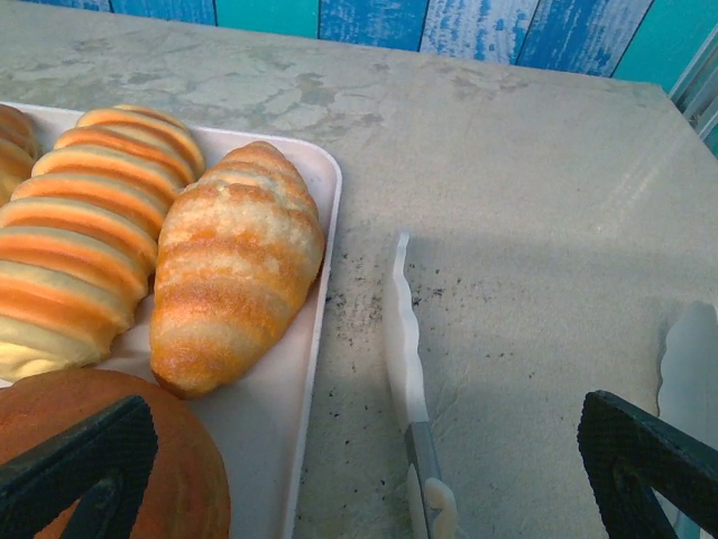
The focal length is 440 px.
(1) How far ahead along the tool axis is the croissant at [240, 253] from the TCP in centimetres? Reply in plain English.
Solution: Around 8.1cm to go.
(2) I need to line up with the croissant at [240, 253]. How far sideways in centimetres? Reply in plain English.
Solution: 4.8cm to the left or so.
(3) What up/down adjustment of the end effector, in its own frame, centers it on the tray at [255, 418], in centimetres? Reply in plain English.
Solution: Move 5.4cm down.
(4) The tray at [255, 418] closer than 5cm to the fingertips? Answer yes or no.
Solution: no
